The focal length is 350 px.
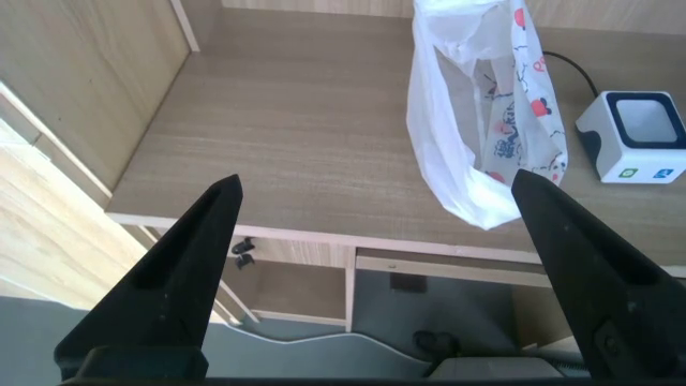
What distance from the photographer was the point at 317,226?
1.421ft

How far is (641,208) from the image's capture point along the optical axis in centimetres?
46.0

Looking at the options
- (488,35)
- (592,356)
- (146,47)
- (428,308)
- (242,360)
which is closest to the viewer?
(592,356)

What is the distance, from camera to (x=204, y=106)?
54.3 centimetres

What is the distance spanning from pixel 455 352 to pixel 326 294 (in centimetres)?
41.6

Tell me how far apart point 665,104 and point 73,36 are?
0.729 meters

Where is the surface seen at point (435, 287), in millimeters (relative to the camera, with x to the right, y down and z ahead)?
(291, 277, 1131)

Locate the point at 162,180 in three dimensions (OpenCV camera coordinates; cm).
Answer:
(-24.1, -2.7, 46.6)

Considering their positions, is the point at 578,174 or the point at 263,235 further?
the point at 578,174

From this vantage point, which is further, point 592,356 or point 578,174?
point 578,174

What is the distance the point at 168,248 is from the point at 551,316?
101.1 cm

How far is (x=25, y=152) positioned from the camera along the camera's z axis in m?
0.365

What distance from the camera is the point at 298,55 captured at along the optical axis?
61.9cm

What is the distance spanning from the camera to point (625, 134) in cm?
44.8

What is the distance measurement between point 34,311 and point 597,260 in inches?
60.69

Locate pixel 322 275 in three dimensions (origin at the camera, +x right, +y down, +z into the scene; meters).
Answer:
(-0.064, 0.213, 1.020)

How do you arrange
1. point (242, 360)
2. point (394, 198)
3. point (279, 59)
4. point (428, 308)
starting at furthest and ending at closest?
point (428, 308) → point (242, 360) → point (279, 59) → point (394, 198)

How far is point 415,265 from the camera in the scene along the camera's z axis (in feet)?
1.744

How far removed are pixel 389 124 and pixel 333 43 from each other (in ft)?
0.724

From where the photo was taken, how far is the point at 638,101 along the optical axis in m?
0.472

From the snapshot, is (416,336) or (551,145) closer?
(551,145)

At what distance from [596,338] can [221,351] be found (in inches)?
43.61

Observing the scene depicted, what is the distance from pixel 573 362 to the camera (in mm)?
992
